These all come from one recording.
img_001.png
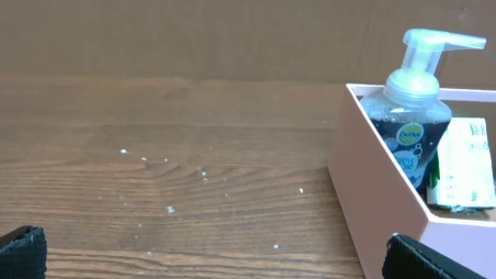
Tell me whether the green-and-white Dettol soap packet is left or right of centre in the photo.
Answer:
Right.
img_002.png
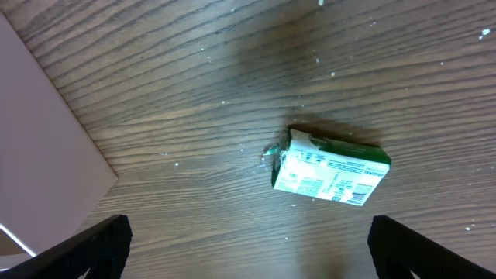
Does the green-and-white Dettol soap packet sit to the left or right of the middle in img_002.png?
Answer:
Right.
